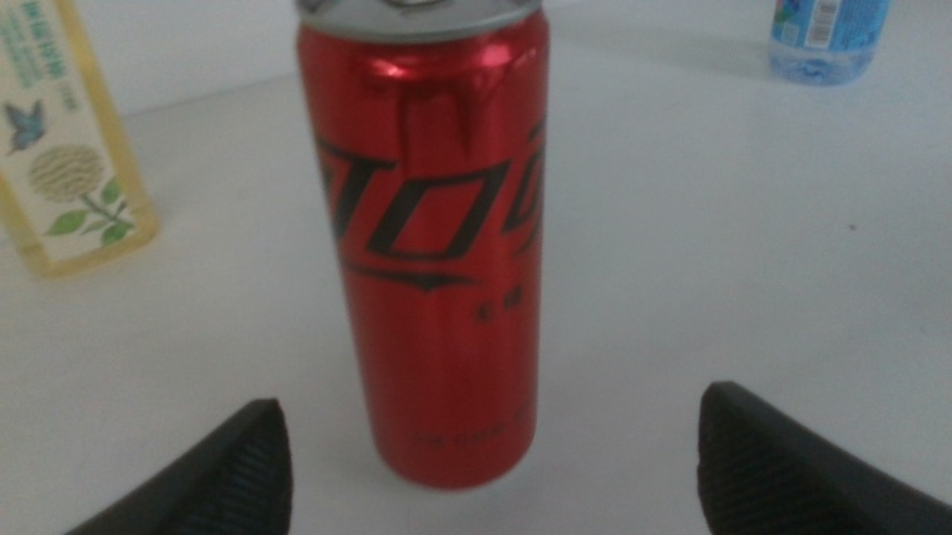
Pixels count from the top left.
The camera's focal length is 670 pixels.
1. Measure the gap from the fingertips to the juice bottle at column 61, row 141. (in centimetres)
26.1 centimetres
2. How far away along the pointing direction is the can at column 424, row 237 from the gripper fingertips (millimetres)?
46 millimetres
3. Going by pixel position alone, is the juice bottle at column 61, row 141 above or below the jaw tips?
above
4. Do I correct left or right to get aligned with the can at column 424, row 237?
left
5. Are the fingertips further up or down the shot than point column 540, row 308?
down
